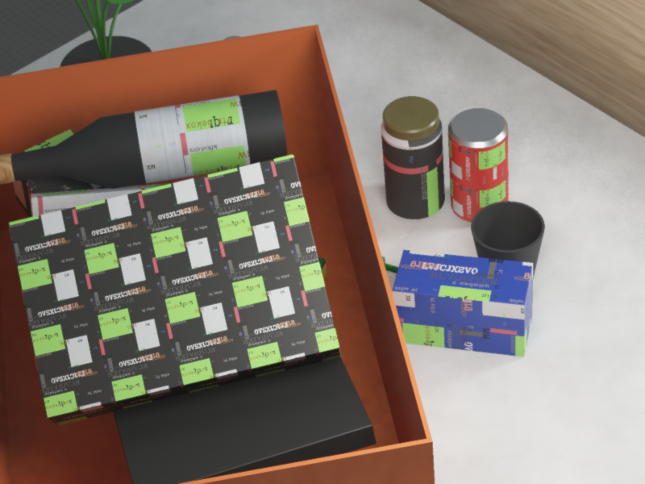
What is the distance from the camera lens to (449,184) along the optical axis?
2.120 metres

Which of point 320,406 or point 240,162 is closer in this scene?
point 320,406

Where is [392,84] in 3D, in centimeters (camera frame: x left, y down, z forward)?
(-8.6, -19.4, 225.8)

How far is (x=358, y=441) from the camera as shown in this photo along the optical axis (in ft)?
5.484

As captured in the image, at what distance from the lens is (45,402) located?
1707mm

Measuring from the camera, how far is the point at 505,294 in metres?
1.877

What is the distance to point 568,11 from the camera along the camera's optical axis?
7.332 ft

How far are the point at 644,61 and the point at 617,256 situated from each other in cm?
28.2

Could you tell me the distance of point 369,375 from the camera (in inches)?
75.42

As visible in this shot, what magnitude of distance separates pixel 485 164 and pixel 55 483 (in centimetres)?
57.7

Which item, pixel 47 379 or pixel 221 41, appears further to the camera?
pixel 221 41

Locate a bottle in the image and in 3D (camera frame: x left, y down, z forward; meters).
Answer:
(161, 143), at (0.166, -0.101, 1.883)

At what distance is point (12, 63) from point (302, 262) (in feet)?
5.958

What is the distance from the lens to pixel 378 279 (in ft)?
5.775

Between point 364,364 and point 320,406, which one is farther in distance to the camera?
point 364,364

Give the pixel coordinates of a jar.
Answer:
(413, 157)

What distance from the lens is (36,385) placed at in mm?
1941

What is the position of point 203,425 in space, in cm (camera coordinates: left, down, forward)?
(11.1, 17.1, 170.6)

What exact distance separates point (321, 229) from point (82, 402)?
464 mm
